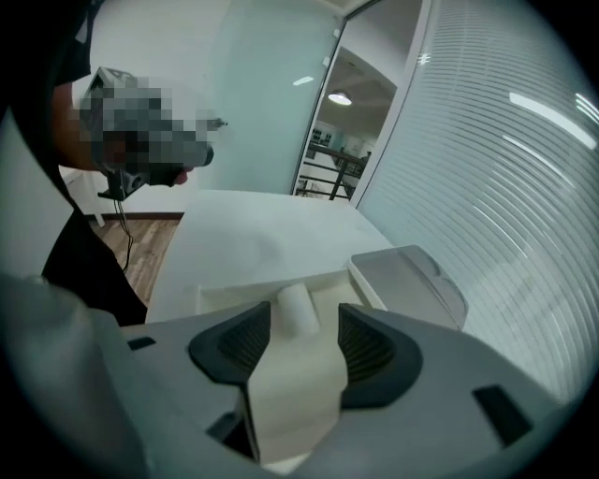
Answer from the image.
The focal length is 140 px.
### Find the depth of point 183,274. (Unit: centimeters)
Looks like 18.2 centimeters.

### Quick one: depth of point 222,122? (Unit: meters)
Approximately 0.834 meters.

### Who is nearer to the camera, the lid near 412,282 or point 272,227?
The lid near 412,282 is nearer.

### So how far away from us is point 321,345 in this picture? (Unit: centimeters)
Roughly 15.1 centimeters from the viewpoint.

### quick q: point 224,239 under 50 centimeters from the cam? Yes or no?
yes

